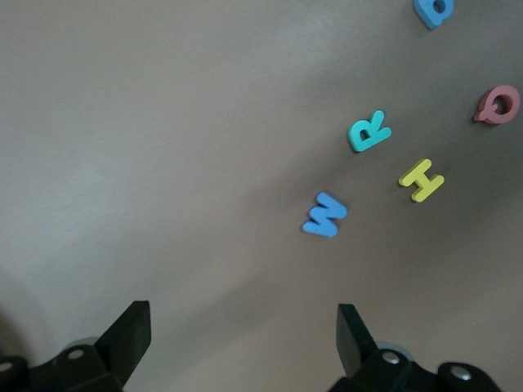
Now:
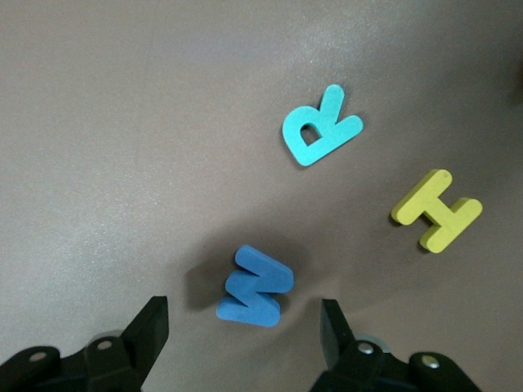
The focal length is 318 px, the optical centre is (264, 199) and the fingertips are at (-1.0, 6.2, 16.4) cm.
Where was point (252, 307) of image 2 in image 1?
[323, 225]
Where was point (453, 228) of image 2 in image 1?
[429, 189]
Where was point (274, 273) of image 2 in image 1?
[336, 208]
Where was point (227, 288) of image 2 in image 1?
[310, 215]
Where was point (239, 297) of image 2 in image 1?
[316, 220]
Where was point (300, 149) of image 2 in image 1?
[358, 142]
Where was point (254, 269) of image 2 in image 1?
[326, 205]
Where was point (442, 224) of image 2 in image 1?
[423, 187]
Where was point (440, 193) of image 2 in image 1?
[424, 171]
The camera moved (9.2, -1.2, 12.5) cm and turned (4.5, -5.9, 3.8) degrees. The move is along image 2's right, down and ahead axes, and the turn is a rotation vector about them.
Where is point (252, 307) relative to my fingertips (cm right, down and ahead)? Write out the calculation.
Match in image 1: (323, 225)
Lens distortion: small
With the camera's turn undone = (323, 225) rotated by (-4.5, 5.9, -3.8) degrees = (361, 246)
Disparity in x = 361 − 252 = 109 px
Pixels from centre = 361 − 264 = 97 px
Depth = (focal length × move right − pixels from centre × move ahead) ÷ disparity = (318 × 9.2 − 97 × 12.5) ÷ 109 = (2925.6 − 1212.5) ÷ 109 = 1713.1 ÷ 109 = 15.7 cm
Right of the camera = (x − centre x) × depth ÷ focal length = (252 − 264) × 15.7 ÷ 318 = -0.6 cm
Down from the camera = (y − centre y) × depth ÷ focal length = (307 − 199) × 15.7 ÷ 318 = 5.3 cm
Offset = (right, down, depth) − fingertips = (-0.6, 5.3, 15.7) − (-1.0, 6.2, 16.4) = (0.4, -0.9, -0.7) cm
If I closed now, would that point be between the fingertips? yes
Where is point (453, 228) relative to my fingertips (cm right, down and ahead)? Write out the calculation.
Match in image 1: (429, 189)
Lens distortion: small
With the camera's turn undone = (429, 189) rotated by (-4.5, 5.9, -3.8) degrees = (473, 201)
Disparity in y = 201 − 228 = -27 px
Pixels from centre = 201 − 199 = 2 px
Depth = (focal length × move down − pixels from centre × move ahead) ÷ disparity = (318 × (-1.2) − 2 × 12.5) ÷ (-27) = (-381.6 − 25) ÷ (-27) = -406.6 ÷ (-27) = 15.1 cm
Right of the camera = (x − centre x) × depth ÷ focal length = (453 − 264) × 15.1 ÷ 318 = 9.0 cm
Down from the camera = (y − centre y) × depth ÷ focal length = (228 − 199) × 15.1 ÷ 318 = 1.4 cm
Offset = (right, down, depth) − fingertips = (9.0, 1.4, 15.1) − (-1.0, 6.2, 16.4) = (10.0, -4.8, -1.3) cm
If I closed now, would that point be between the fingertips? no
